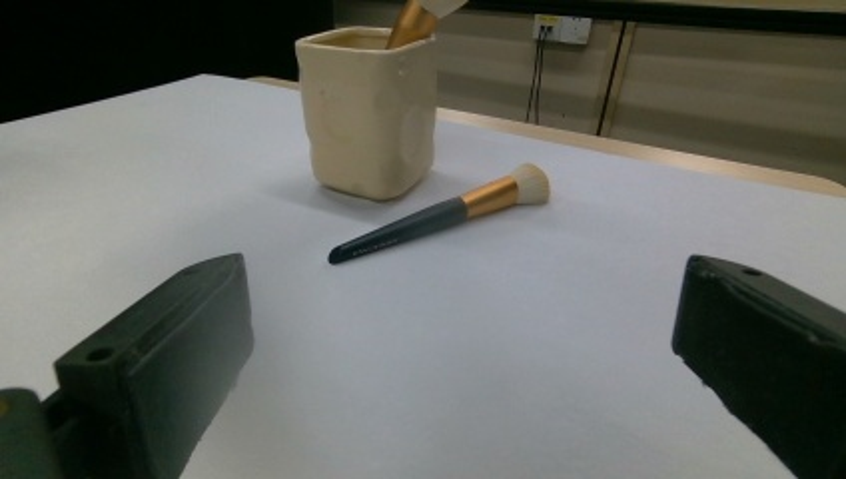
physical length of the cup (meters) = 0.134
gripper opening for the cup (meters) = 0.094
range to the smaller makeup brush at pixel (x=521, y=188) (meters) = 0.316
